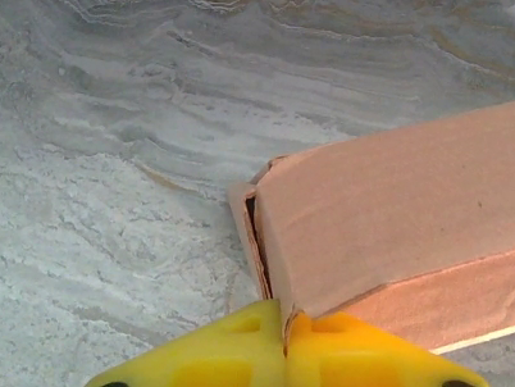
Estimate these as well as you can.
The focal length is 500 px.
Tell me the distance from the viewpoint to the box at pixel [474, 192].
[A] 4.2 centimeters
[B] 9.0 centimeters
Answer: [B]
What lateral and vertical jog brings the TCP onto the line toward the box at pixel [474, 192]?
[A] 3.4 centimeters left, 2.5 centimeters up
[B] 3.4 centimeters right, 2.5 centimeters down
[C] 3.4 centimeters right, 2.5 centimeters up
[D] 3.4 centimeters left, 2.5 centimeters down
Answer: [C]
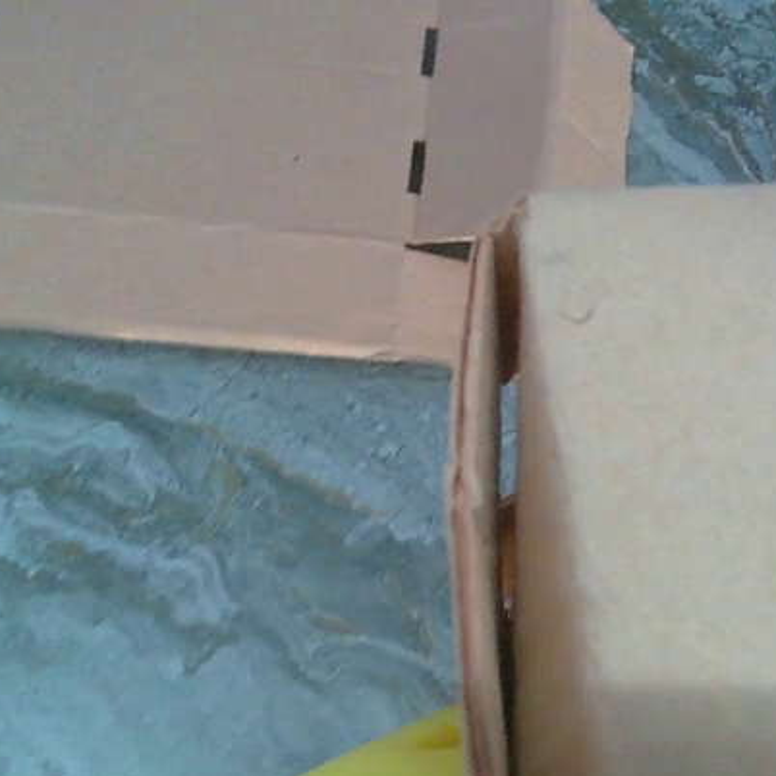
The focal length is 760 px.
Tell me the distance from the viewpoint to the blank at pixel [186, 155].
[A] 24.0 centimeters
[B] 45.3 centimeters
[C] 12.7 centimeters
Answer: [A]
What lateral and vertical jog brings the TCP onto the line toward the blank at pixel [186, 155]?
[A] 10.5 centimeters right, 5.7 centimeters up
[B] 10.5 centimeters right, 5.7 centimeters down
[C] 10.5 centimeters left, 5.7 centimeters up
[D] 10.5 centimeters left, 5.7 centimeters down
Answer: [C]
